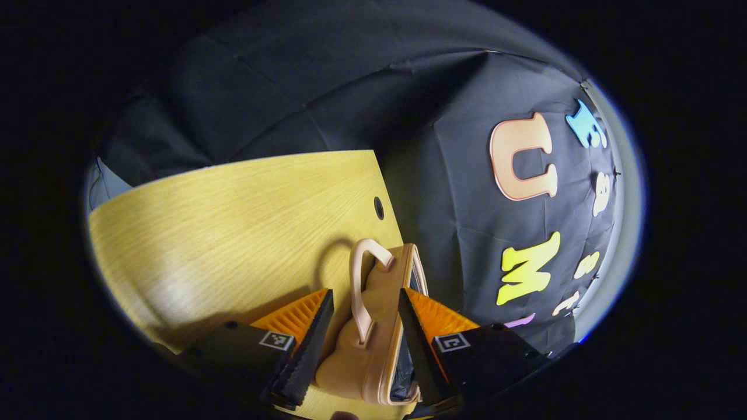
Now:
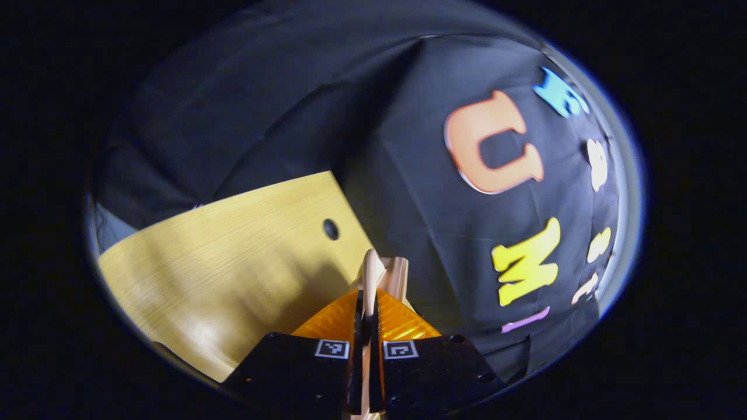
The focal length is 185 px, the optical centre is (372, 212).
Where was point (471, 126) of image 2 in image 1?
[511, 139]
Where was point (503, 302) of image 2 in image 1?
[499, 301]
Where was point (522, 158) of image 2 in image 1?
[544, 175]
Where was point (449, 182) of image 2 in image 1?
[483, 184]
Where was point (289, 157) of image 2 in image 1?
[330, 131]
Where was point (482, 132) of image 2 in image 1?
[519, 145]
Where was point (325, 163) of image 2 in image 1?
[364, 143]
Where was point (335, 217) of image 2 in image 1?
[381, 197]
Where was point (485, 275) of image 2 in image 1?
[492, 273]
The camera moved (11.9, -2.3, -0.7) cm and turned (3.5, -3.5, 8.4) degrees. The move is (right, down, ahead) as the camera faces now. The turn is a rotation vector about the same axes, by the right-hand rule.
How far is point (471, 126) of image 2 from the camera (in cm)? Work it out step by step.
Same point in image 1: (511, 139)
Lens distortion: too large to triangulate
Depth ≈ 34.6 cm
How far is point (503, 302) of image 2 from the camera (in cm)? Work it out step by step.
Same point in image 1: (499, 301)
Lens distortion: too large to triangulate
Depth ≈ 51.7 cm
